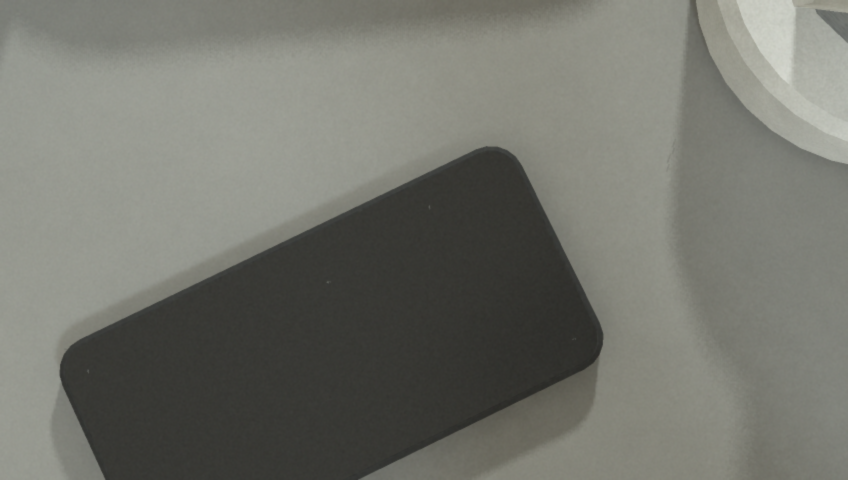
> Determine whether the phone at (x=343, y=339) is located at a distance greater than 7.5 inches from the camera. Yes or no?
Yes
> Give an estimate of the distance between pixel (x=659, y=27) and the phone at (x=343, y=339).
Approx. 5.2 inches
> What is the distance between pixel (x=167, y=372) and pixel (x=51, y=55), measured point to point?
Approx. 4.0 inches
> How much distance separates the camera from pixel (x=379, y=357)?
Approx. 16.9 inches
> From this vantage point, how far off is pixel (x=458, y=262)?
Approx. 17.0 inches
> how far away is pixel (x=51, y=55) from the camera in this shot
Approx. 17.6 inches
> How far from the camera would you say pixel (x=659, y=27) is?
Approx. 17.6 inches
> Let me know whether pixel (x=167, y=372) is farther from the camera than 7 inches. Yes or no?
Yes
